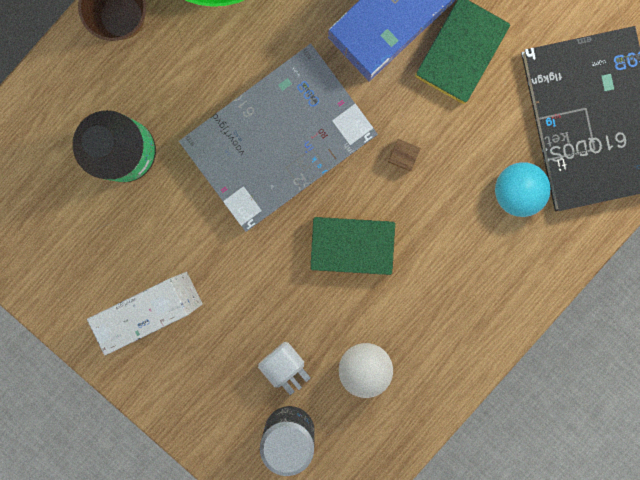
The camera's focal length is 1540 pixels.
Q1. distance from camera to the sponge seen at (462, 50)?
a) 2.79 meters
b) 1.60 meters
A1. b

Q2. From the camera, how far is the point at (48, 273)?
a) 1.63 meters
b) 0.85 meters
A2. a

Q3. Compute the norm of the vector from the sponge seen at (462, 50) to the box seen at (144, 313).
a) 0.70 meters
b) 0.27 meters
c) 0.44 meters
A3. c

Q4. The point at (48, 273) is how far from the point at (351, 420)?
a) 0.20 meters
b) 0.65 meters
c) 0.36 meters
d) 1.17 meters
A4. c

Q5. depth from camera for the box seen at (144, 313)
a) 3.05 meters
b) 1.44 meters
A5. b

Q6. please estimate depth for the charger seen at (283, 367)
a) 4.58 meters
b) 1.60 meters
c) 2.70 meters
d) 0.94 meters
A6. b

